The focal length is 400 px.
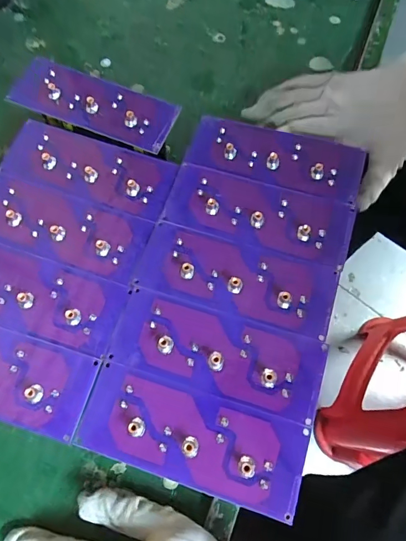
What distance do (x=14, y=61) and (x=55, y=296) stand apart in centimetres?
29.1

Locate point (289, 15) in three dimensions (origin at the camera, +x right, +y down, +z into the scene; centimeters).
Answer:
(9.8, -29.0, 45.7)

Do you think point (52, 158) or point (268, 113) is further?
point (268, 113)

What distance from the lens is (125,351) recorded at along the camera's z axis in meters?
0.268

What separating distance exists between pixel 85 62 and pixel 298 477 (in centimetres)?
43.5

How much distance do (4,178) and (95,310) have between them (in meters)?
0.132

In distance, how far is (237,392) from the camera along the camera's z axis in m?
0.255

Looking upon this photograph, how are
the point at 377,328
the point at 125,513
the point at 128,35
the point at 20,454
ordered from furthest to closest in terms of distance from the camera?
1. the point at 377,328
2. the point at 128,35
3. the point at 20,454
4. the point at 125,513

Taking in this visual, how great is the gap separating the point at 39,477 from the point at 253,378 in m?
0.175

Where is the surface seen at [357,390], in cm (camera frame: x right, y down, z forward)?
(32.4, 25.2, 84.4)

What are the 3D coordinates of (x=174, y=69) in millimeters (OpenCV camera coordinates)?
(-30, -213, 425)

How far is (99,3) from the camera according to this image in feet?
1.478

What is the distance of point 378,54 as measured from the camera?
16.92 inches

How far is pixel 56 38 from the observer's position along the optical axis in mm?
435

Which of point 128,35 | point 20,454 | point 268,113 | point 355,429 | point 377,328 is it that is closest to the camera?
point 20,454

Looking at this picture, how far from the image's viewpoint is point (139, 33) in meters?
0.437

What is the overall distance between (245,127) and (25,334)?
234mm

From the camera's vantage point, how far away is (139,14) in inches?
17.72

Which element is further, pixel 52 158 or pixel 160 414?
pixel 52 158

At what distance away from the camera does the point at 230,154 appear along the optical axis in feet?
1.056

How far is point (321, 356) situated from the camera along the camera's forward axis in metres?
0.262

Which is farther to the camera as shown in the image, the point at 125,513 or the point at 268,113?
the point at 268,113

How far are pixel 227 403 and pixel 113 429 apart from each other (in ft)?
0.240
